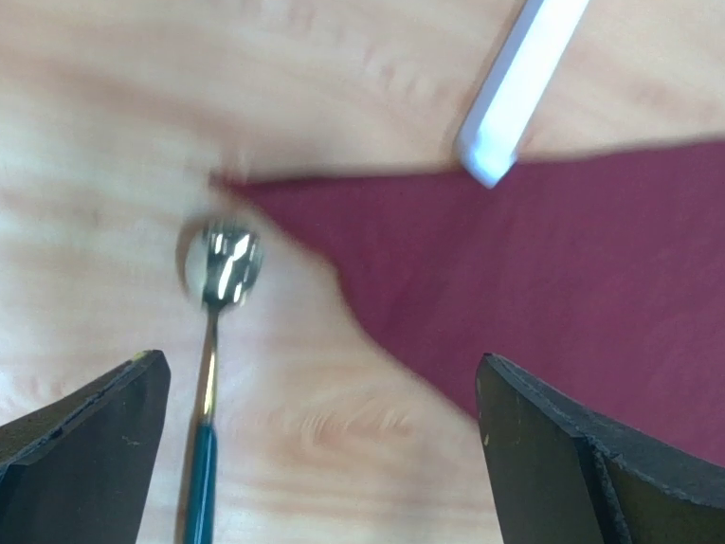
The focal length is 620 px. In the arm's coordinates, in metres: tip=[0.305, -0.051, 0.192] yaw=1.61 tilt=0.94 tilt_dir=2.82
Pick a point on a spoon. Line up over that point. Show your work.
Spoon: pixel (225, 248)
Spot straight below the gripper: (167, 320)
Error right in the picture ≈ 0.028 m
Error up in the picture ≈ 0.037 m
Picture right, in the arm's axes = (cos(yaw), sin(yaw)) = (cos(1.61), sin(1.61)) = (-0.039, 0.999)
Picture up, in the arm's axes = (-sin(yaw), cos(yaw)) = (-0.999, -0.039)
Move = error right × picture right + error up × picture up = 0.028 × (-0.039, 0.999) + 0.037 × (-0.999, -0.039) = (-0.038, 0.027) m
Target = tip + move = (0.305, -0.051) + (-0.038, 0.027) = (0.267, -0.024) m
Length of the move = √((-0.038)² + 0.027²) = 0.047 m
Lined up already (within 0.02 m)? 0.047 ≥ 0.02, so no
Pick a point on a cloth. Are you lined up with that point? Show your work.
Cloth: pixel (578, 270)
Spot straight below the gripper: (167, 320)
Error right in the picture ≈ 0.285 m
Error up in the picture ≈ 0.030 m
Picture right, in the arm's axes = (cos(yaw), sin(yaw)) = (cos(1.61), sin(1.61)) = (-0.039, 0.999)
Picture up, in the arm's axes = (-sin(yaw), cos(yaw)) = (-0.999, -0.039)
Move = error right × picture right + error up × picture up = 0.285 × (-0.039, 0.999) + 0.030 × (-0.999, -0.039) = (-0.041, 0.284) m
Target = tip + move = (0.305, -0.051) + (-0.041, 0.284) = (0.264, 0.233) m
Length of the move = √((-0.041)² + 0.284²) = 0.287 m
Lined up (within 0.02 m)? 0.287 ≥ 0.02, so no
